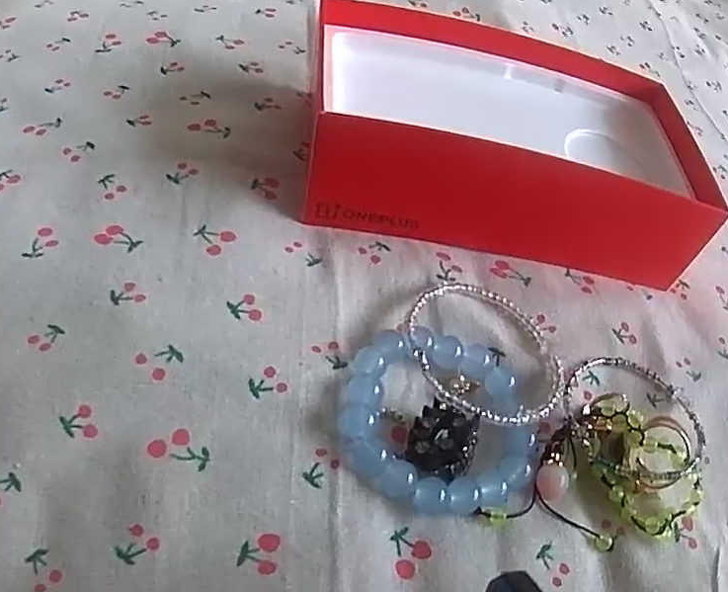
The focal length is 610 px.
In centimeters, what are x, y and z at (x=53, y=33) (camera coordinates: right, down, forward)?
(-16.4, -15.9, 29.3)

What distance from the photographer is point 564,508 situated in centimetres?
18.9

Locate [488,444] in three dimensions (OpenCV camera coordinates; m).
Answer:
(0.043, 0.047, 0.197)

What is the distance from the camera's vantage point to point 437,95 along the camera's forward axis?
0.254 m

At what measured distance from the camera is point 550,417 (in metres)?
0.210

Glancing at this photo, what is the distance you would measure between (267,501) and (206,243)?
9.9 cm

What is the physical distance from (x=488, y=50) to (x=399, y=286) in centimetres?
13.1

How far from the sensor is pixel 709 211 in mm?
226

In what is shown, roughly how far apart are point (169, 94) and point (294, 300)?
0.443 feet

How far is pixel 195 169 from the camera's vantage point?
243mm

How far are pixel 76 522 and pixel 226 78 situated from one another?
22.2 cm

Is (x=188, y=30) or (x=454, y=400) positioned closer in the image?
(x=454, y=400)

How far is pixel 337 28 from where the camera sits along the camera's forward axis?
261mm

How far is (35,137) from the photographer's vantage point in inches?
9.60

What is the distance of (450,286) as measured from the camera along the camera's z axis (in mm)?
234

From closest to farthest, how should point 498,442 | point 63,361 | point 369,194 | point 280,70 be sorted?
1. point 63,361
2. point 498,442
3. point 369,194
4. point 280,70

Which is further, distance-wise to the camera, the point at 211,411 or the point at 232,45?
the point at 232,45

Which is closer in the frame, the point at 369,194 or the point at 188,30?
the point at 369,194

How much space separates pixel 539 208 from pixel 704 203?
8.8cm

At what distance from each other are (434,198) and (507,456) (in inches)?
3.85

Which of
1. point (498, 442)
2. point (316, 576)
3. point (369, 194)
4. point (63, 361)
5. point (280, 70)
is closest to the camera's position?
point (316, 576)

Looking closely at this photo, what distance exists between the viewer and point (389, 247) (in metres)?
0.242

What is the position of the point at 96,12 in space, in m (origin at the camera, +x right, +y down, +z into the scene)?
(-0.147, -0.178, 0.313)
